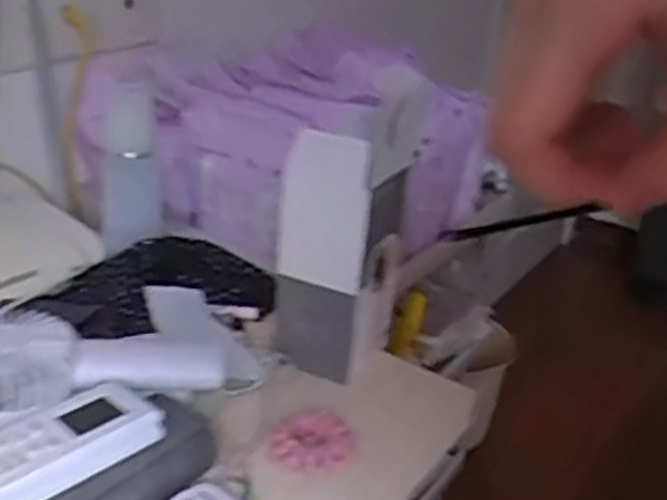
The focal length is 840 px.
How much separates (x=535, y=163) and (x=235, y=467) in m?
0.341

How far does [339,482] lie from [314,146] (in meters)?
0.234

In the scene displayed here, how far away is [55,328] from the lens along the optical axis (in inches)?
19.60

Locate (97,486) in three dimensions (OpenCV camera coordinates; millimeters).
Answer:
(-120, 121, 427)

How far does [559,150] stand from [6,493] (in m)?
0.310

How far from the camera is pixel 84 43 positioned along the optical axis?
2.645 feet

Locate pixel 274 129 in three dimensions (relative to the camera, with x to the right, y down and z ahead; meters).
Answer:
(-0.050, -0.102, 0.708)

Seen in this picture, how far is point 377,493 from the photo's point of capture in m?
0.623

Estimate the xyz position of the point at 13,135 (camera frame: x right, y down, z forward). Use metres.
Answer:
(-0.289, -0.103, 0.759)

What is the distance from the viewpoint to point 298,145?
0.541m

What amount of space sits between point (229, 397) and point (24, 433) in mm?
154

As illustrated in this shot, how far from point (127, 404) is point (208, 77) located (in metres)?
0.573

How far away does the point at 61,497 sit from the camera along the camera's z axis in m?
0.412

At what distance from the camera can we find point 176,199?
800 mm

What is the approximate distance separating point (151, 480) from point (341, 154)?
22.5cm

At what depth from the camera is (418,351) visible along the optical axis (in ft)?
3.591

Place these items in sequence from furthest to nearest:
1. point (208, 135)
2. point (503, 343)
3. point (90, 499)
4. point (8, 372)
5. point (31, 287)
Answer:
point (503, 343), point (208, 135), point (31, 287), point (8, 372), point (90, 499)

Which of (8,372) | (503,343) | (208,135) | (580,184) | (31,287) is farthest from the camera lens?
(503,343)

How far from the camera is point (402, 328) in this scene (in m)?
1.094

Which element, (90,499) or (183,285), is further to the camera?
(183,285)

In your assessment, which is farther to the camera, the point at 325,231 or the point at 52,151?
the point at 52,151

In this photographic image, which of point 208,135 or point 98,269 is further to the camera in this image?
point 208,135

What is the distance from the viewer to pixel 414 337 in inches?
43.03
